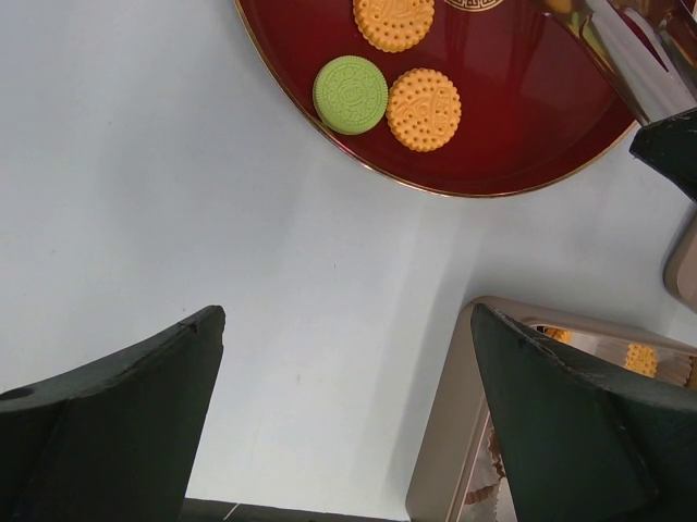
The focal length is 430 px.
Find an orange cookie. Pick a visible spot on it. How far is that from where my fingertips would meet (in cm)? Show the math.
Where the fingertips would meet: pixel (346, 315), depth ≈ 14.9 cm
Orange cookie: pixel (425, 109), depth ≈ 25.6 cm
Forward = object depth − fingertip depth = 25.6 − 14.9 = 10.7 cm
Right of the fingertips ≈ 4.6 cm
Down from the fingertips ≈ -11.2 cm
Distance = √(forward² + right² + down²) = √(10.7² + 4.6² + (-11.2)²) = 16.2 cm
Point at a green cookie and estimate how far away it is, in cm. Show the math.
Pixel: (350, 92)
Edge pixels: (350, 56), (350, 134)
Apparent size = 134 − 56 = 78 px
True size ≈ 4.4 cm
Depth = focal length × true size / apparent size = 430 × 4.4 / 78 = 24.3 cm
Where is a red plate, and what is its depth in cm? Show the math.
Pixel: (540, 111)
Edge pixels: (434, 22), (434, 191)
Apparent size = 191 − 22 = 169 px
True size ≈ 10.6 cm
Depth = focal length × true size / apparent size = 430 × 10.6 / 169 = 27.0 cm
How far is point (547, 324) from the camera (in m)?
0.250
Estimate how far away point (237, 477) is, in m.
0.283
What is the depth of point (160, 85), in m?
0.235
